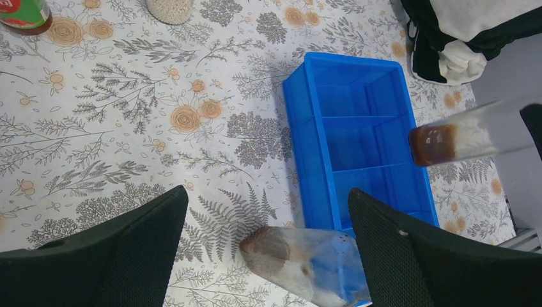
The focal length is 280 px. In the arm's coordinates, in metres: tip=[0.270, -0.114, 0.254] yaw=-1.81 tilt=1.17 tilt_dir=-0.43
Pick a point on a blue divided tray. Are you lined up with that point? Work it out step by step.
Blue divided tray: at (360, 161)
Where the gripper would land if lowered vertically: (195, 212)
Gap right in the picture ≈ 0.282 m
Gap up in the picture ≈ 0.097 m
Picture right, in the arm's axes = (cos(yaw), sin(yaw)) = (cos(-1.81), sin(-1.81)) = (-0.237, -0.972)
Picture up, in the arm's axes = (-sin(yaw), cos(yaw)) = (0.972, -0.237)
Move = gap right · picture right + gap up · picture up = 0.282 · (-0.237, -0.972) + 0.097 · (0.972, -0.237) = (0.027, -0.297) m
Goal = tip + move = (0.270, -0.114) + (0.027, -0.297) = (0.297, -0.411) m
Distance to move = √(0.027² + (-0.297)²) = 0.298 m
Lined up (within 0.02 m)? 0.298 ≥ 0.02, so no
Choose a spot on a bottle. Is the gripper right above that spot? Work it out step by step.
Bottle: at (25, 14)
Where the gripper would land if lowered vertically: (195, 212)
Gap right in the picture ≈ -0.204 m
Gap up in the picture ≈ 0.204 m
Picture right, in the arm's axes = (cos(yaw), sin(yaw)) = (cos(-1.81), sin(-1.81)) = (-0.237, -0.972)
Picture up, in the arm's axes = (-sin(yaw), cos(yaw)) = (0.972, -0.237)
Move = gap right · picture right + gap up · picture up = -0.204 · (-0.237, -0.972) + 0.204 · (0.972, -0.237) = (0.247, 0.150) m
Goal = tip + move = (0.270, -0.114) + (0.247, 0.150) = (0.517, 0.036) m
Distance to move = √(0.247² + 0.150²) = 0.289 m
Lined up (within 0.02 m)? 0.289 ≥ 0.02, so no
